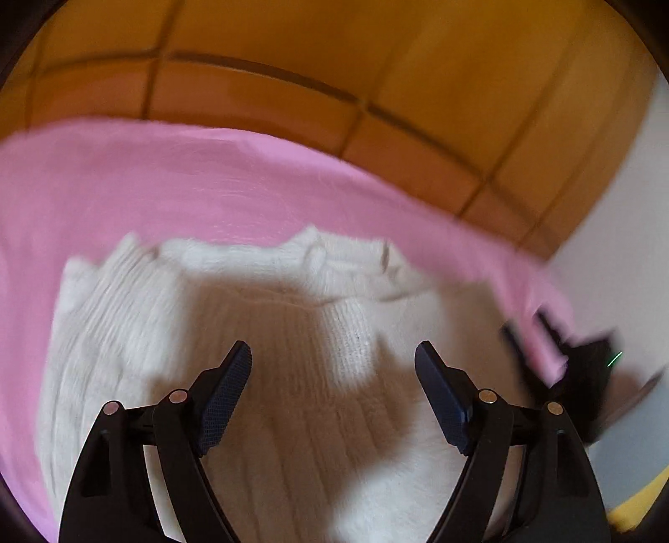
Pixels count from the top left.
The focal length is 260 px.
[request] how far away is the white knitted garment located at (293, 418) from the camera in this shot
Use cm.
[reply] 14.6
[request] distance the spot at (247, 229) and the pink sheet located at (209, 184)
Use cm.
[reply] 9.3
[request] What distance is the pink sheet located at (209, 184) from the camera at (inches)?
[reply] 10.8
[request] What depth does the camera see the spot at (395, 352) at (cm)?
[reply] 21.8
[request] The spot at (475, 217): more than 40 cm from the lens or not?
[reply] yes
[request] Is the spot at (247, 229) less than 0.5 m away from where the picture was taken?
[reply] yes
